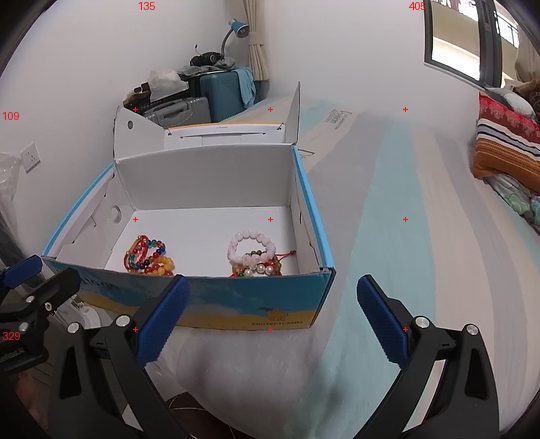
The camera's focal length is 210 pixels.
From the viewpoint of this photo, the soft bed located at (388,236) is 32 centimetres away.
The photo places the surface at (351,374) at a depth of 17 centimetres.
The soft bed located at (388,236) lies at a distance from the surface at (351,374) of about 23 centimetres.
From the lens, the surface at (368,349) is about 19 centimetres away.
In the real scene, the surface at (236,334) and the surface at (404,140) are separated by 98 centimetres, point to point.
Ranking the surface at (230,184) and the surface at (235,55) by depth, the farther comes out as the surface at (235,55).
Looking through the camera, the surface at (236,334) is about 21 centimetres away.
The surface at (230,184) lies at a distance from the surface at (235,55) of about 126 centimetres.
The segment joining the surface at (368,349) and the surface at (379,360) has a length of 2 centimetres.
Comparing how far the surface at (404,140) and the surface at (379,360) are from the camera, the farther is the surface at (404,140).
